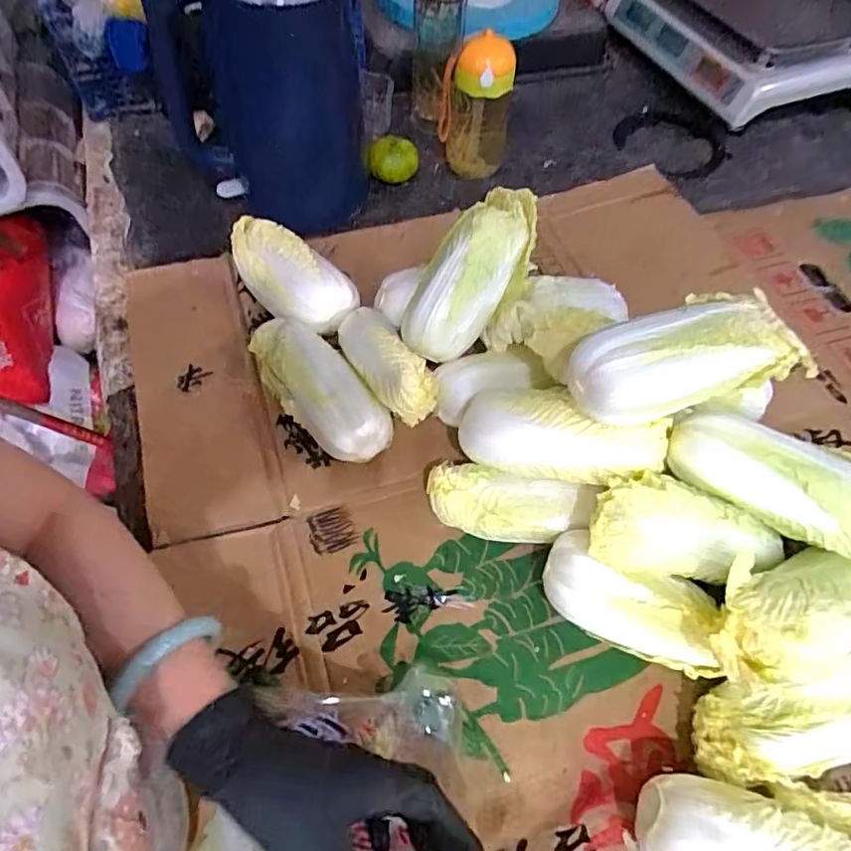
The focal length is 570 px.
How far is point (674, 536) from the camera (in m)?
0.377
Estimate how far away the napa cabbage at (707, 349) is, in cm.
39.9
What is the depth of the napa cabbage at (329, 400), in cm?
52.5
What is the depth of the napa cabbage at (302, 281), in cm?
58.8
